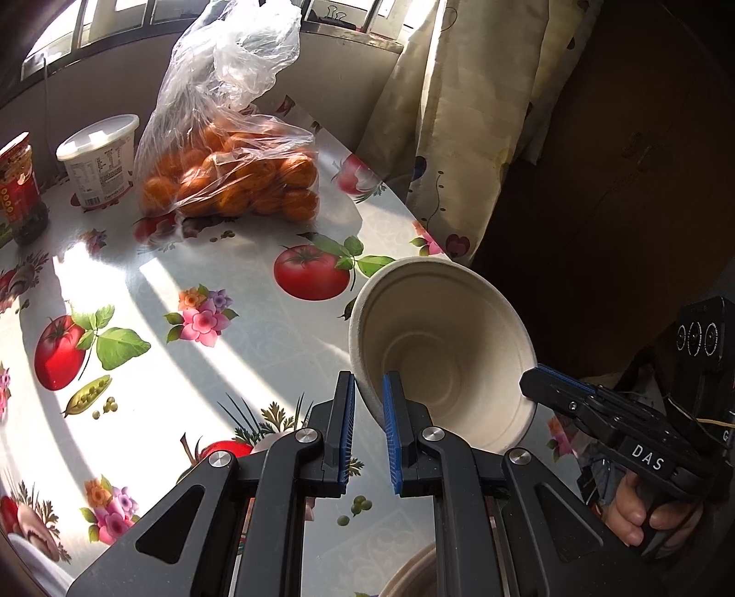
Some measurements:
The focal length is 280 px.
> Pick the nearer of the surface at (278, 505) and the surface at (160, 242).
surface at (278, 505)
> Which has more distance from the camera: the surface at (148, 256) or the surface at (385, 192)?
surface at (385, 192)
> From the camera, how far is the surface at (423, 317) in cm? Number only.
19.5
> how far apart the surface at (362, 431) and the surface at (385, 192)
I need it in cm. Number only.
25.5
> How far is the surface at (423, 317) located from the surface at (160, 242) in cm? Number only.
24.7
